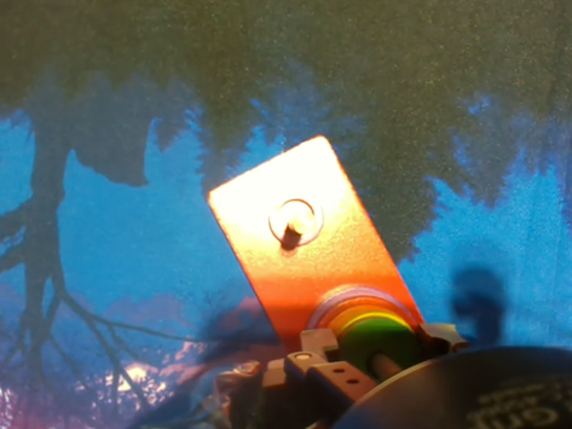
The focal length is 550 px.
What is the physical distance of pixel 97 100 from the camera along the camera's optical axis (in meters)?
0.246

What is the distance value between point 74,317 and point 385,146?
0.159 metres

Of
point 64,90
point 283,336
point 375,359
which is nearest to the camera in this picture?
point 375,359

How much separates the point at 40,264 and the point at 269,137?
11.6 centimetres

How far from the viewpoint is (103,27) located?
0.813ft

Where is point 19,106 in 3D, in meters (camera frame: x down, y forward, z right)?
(-0.048, 0.244, -0.118)

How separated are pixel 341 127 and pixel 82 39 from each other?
123 mm

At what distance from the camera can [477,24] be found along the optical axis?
256 millimetres

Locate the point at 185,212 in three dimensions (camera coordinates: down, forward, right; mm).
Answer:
(-1, 245, -45)

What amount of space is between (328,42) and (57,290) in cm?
16.5

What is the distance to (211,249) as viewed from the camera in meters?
0.245

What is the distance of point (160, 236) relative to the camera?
24.4 cm

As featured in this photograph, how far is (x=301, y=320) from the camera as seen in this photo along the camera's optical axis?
22.6cm

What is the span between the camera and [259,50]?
0.822 feet

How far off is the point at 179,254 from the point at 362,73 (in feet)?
0.385

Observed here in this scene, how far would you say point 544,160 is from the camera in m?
0.255

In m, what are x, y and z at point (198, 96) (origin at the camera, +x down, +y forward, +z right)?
(-0.054, 0.248, -0.039)

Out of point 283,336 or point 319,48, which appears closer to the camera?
point 283,336

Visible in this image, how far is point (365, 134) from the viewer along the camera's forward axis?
25.1 centimetres

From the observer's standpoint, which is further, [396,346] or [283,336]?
[283,336]

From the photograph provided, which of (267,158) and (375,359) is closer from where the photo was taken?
(375,359)

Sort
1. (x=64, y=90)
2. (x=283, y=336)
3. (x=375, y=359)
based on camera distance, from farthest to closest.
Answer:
(x=64, y=90) > (x=283, y=336) > (x=375, y=359)
